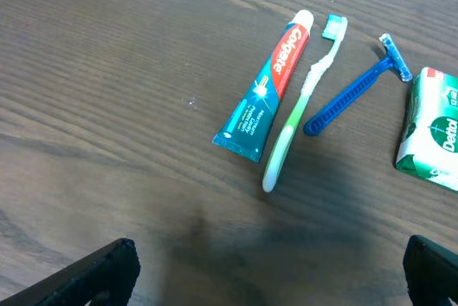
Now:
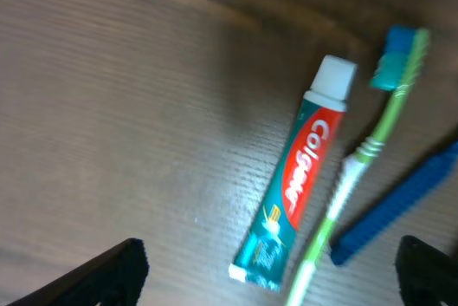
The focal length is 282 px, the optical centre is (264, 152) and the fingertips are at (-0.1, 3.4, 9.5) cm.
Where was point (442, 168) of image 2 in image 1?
[373, 74]
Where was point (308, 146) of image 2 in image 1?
[290, 41]
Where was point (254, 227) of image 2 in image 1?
[245, 95]
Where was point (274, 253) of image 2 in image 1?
[258, 117]
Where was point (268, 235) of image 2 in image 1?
[257, 97]
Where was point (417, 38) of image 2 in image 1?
[343, 18]
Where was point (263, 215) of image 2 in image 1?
[254, 84]
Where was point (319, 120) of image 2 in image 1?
[296, 29]
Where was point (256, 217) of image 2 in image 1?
[248, 88]
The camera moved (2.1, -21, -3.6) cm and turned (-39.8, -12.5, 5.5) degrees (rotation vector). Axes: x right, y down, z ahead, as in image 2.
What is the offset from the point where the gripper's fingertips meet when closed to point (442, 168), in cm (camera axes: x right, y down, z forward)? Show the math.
In image 1: (373, 74)
Lens distortion: small
With the camera's turn undone = (373, 74) rotated by (39.8, 12.5, -5.5) degrees = (554, -349)
Shift in y = -349 - 168 = -517 px
Pixels from centre = -349 - 152 = -501 px
Depth = (focal length * move down - pixels from centre * move ahead) / shift = (282 * (-21) - (-501) * (-3.6)) / (-517) = (-5922 - 1803.6) / (-517) = -7725.6 / (-517) = 14.9 cm
Right of the camera = (x - centre x) * depth / focal length = (442 - 264) * 14.9 / 282 = 9.4 cm
Down from the camera = (y - centre y) * depth / focal length = (168 - 152) * 14.9 / 282 = 0.8 cm
Offset = (right, down, depth) - fingertips = (9.4, 0.8, 14.9) - (-0.1, 3.4, 9.5) = (9.5, -2.6, 5.4) cm
Would the fingertips close on that exact spot? no
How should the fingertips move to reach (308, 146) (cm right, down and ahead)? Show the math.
In image 1: (290, 41)
Lens distortion: small
With the camera's turn undone = (290, 41) rotated by (39.8, 12.5, -5.5) degrees = (378, -404)
Shift in y = -404 - 146 = -550 px
Pixels from centre = -404 - 152 = -556 px
Depth = (focal length * move down - pixels from centre * move ahead) / shift = (282 * (-21) - (-556) * (-3.6)) / (-550) = (-5922 - 2001.6) / (-550) = -7923.6 / (-550) = 14.4 cm
Right of the camera = (x - centre x) * depth / focal length = (308 - 264) * 14.4 / 282 = 2.2 cm
Down from the camera = (y - centre y) * depth / focal length = (146 - 152) * 14.4 / 282 = -0.3 cm
Offset = (right, down, depth) - fingertips = (2.2, -0.3, 14.4) - (-0.1, 3.4, 9.5) = (2.3, -3.7, 4.9) cm
Would the fingertips close on that exact spot? no
